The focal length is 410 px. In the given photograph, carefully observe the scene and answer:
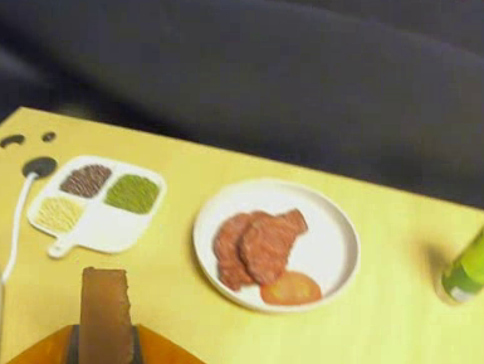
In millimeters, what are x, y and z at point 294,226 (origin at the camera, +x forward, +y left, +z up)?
(499, -66, -62)

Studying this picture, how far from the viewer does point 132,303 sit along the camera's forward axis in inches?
16.34

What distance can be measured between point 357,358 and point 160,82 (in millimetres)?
520

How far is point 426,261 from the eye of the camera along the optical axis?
1.670 ft

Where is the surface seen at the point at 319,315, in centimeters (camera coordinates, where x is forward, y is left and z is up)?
(43.4, -9.5, -16.6)

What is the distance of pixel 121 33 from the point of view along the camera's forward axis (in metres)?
0.567

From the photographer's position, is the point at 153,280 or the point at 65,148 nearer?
the point at 153,280

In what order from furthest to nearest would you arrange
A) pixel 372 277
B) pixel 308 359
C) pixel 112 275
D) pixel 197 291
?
pixel 372 277 → pixel 197 291 → pixel 308 359 → pixel 112 275

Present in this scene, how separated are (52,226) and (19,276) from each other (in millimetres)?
83

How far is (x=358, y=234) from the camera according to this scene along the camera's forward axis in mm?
535

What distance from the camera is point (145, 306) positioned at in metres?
0.414

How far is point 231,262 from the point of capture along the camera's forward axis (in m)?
0.455

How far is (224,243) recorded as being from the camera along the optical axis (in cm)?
47.3

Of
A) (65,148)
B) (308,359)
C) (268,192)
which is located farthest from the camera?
(65,148)

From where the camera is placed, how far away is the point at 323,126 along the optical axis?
61.4 centimetres

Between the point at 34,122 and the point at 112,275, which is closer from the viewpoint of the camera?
the point at 112,275

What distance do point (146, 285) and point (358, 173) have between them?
399 mm

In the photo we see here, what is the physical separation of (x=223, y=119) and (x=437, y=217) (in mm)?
380

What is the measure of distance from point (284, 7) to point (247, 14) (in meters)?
0.053

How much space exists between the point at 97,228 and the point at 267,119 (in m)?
0.316

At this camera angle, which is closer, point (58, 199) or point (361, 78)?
point (58, 199)

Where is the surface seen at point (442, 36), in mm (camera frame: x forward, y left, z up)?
(473, -283, 206)

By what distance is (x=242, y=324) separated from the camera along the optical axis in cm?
41.5
